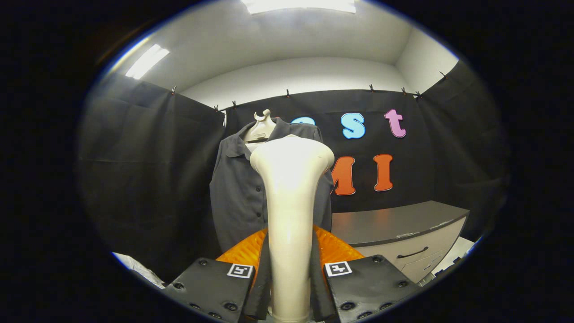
[request] How much deeper does the spot at (272, 87) sit in the image than the spot at (406, 148)? (in centimeters) Answer in JSON.
[reply] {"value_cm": 78.6}
[request] Which sits further from the lens, the spot at (371, 76) or the spot at (315, 127)? Answer in JSON.
[reply] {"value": "spot at (371, 76)"}
[request] How far is the spot at (406, 148) from the spot at (271, 68)? (in centimeters) Answer in JSON.
[reply] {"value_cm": 223.9}
